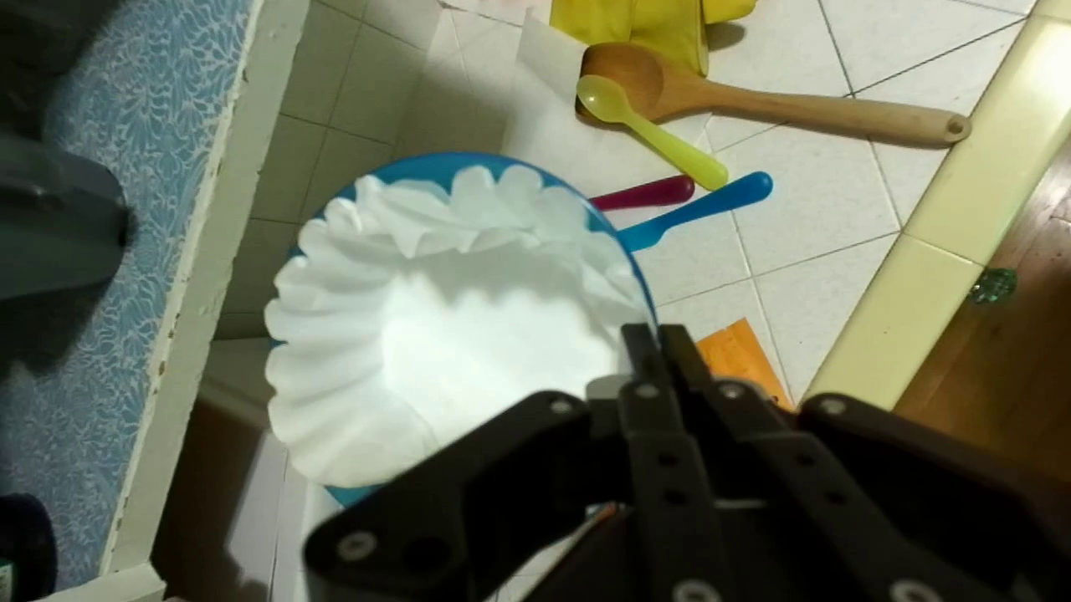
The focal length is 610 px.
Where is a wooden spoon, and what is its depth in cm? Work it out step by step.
Pixel: (667, 90)
Endpoints: (582, 69), (942, 146)
Size in the image = sqrt((942 - 582)^2 + (146 - 69)^2) = 368 px
Actual size: about 28.6 cm
Distance = focal length * actual size / size in the image = 610 * 28.6 / 368 = 47.4 cm
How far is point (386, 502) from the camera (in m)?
0.093
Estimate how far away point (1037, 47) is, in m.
0.393
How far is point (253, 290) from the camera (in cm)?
63.4
